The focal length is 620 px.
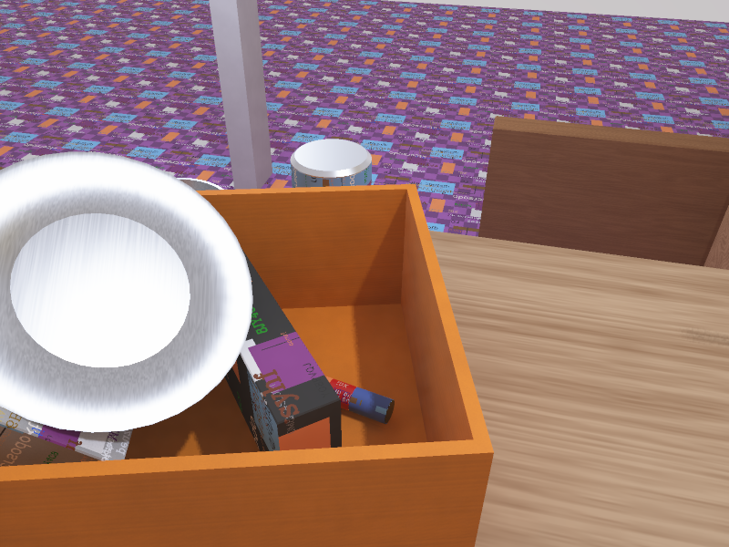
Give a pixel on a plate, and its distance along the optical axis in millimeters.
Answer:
(113,293), 371 millimeters

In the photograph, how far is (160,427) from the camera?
44.3cm

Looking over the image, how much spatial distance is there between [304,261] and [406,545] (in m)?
0.258

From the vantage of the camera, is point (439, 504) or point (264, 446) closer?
point (439, 504)

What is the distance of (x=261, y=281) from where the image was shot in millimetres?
447

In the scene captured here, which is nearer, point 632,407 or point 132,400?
point 132,400

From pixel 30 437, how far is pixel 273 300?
171 millimetres

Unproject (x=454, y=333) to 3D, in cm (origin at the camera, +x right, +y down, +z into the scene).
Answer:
(5.1, 3.4, 35.1)

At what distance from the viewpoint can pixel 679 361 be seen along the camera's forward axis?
0.504 meters

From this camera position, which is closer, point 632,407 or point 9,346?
point 9,346

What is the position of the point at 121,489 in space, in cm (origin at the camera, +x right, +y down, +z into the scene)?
(-11.1, 9.8, 28.1)

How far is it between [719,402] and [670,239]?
1.285 meters

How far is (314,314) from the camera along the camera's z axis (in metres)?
0.543

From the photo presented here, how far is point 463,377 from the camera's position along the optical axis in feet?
1.060

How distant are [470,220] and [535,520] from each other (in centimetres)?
176.3

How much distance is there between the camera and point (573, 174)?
1581 millimetres

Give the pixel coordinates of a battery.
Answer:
(363, 401)

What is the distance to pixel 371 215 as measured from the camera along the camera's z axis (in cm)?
49.9

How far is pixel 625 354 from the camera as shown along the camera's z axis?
0.510 meters
